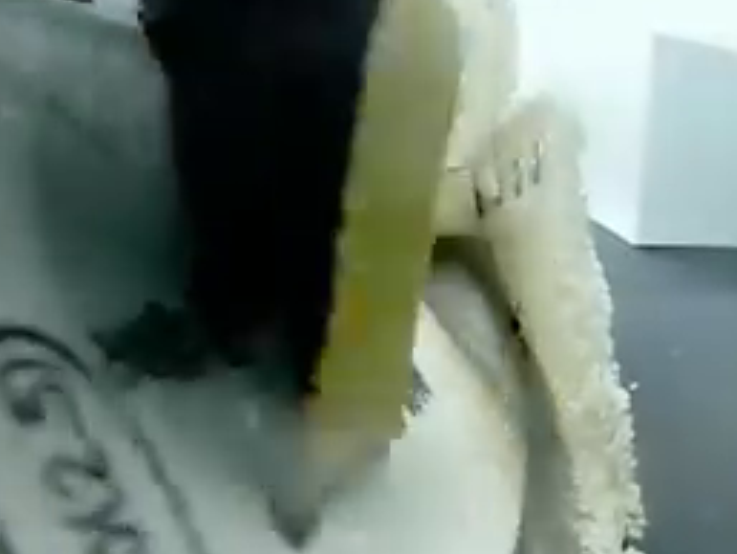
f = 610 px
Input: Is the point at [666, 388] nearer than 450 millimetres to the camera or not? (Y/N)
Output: Y
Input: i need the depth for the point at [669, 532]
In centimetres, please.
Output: 13.3 centimetres
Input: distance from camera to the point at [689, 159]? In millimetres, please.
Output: 354 millimetres
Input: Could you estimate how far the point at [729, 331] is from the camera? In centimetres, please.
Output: 24.8 centimetres
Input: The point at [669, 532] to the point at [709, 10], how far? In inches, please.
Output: 71.0 inches
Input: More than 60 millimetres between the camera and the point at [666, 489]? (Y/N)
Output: Y
